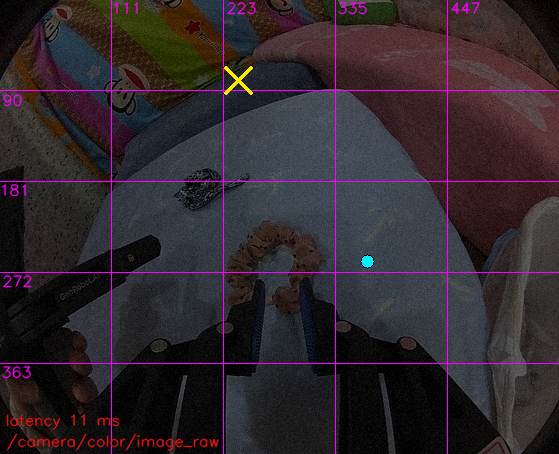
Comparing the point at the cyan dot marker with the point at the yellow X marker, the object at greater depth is the point at the yellow X marker.
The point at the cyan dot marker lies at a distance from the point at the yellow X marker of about 30.6 inches.
